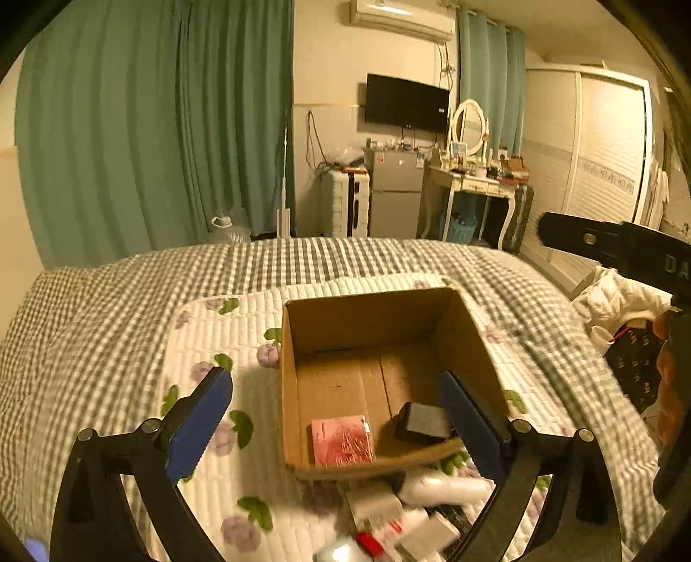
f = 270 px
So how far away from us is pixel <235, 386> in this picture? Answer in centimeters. Approx. 32.6 cm.
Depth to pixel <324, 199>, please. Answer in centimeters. Approx. 196.9 cm.
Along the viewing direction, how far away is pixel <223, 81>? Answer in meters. Approx. 1.460 m.
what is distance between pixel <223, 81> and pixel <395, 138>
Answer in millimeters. Approx. 1526 mm.
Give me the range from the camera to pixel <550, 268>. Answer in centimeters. Approx. 186.6 cm.
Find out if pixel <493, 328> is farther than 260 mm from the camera Yes.
